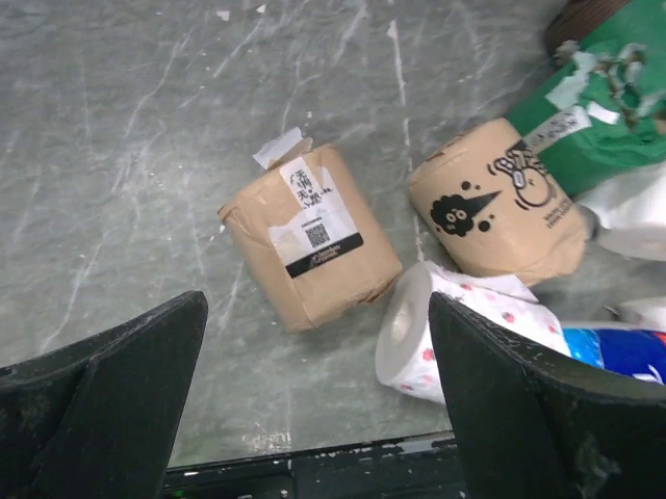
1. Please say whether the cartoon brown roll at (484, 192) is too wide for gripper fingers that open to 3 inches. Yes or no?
yes
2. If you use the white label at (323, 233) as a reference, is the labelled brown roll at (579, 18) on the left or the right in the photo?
right
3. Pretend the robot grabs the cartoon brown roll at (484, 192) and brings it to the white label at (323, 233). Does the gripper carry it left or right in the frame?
left
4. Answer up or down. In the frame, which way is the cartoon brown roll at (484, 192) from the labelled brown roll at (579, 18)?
down
